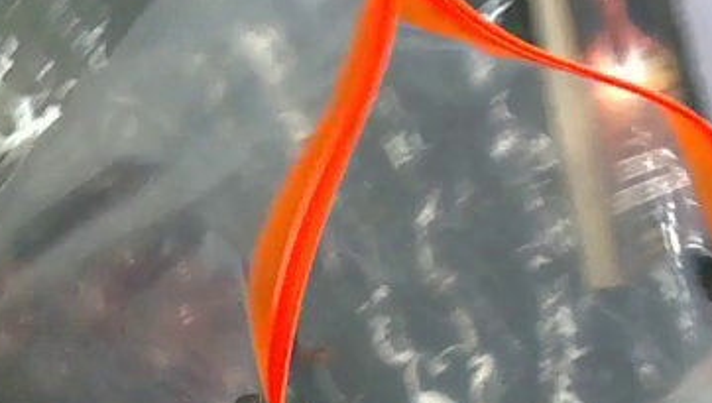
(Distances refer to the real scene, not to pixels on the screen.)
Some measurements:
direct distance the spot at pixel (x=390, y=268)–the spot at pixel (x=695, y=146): 27 cm.
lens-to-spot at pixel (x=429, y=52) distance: 50 cm.
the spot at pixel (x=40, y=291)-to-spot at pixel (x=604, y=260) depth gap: 27 cm.
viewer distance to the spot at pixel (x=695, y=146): 20 cm.
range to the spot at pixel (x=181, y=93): 38 cm.
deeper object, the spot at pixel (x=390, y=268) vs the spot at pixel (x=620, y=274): The spot at pixel (x=620, y=274).
